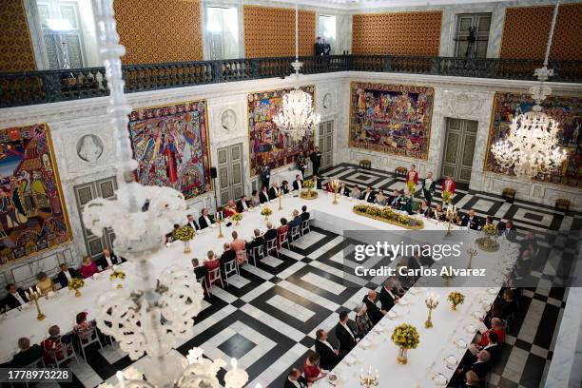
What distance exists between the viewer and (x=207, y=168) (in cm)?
1368

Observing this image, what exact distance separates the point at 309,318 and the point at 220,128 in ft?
24.0

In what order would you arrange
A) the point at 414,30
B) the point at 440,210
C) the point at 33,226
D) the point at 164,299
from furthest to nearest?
the point at 414,30 > the point at 440,210 > the point at 33,226 > the point at 164,299

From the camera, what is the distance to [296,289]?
396 inches

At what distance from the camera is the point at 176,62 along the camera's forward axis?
1181 cm

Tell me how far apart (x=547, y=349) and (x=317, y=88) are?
492 inches

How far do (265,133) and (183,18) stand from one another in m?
4.98

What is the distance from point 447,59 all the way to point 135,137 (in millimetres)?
11475

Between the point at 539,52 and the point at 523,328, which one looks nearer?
the point at 523,328

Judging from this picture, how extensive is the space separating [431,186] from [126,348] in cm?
1212

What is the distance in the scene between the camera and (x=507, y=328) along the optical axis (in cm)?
848

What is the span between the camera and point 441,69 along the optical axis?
1584cm

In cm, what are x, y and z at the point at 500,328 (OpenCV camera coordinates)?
(351, 225, 689)

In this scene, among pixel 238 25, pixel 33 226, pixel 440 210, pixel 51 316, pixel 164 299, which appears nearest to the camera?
pixel 164 299

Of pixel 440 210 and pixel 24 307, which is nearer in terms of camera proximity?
pixel 24 307

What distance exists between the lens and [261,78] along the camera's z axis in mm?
14344

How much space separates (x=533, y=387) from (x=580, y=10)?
12.0 meters

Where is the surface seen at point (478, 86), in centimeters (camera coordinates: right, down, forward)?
(686, -394, 1505)

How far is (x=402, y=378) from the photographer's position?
6156mm

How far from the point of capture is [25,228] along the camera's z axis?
977 centimetres

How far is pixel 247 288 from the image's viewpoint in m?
10.1

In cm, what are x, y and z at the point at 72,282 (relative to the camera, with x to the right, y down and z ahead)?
(-425, 173, 803)

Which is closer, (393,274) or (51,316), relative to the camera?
(51,316)
